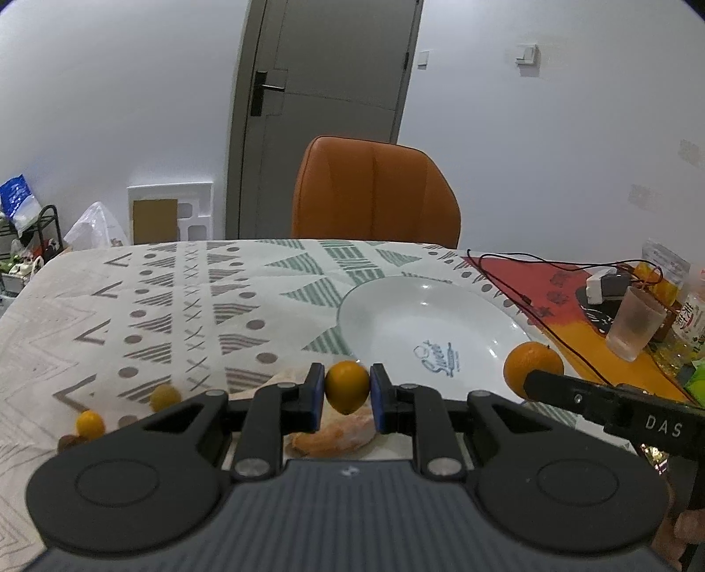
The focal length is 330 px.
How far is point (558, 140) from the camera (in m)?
0.783
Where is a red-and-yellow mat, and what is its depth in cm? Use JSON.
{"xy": [550, 291], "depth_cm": 55.4}
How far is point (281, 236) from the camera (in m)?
1.761
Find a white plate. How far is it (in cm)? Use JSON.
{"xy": [396, 308], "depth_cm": 36.3}
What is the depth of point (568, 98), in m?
0.704
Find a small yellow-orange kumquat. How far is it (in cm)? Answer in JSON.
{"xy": [346, 385], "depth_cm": 12.8}
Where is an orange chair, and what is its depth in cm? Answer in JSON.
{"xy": [374, 194], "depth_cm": 82.0}
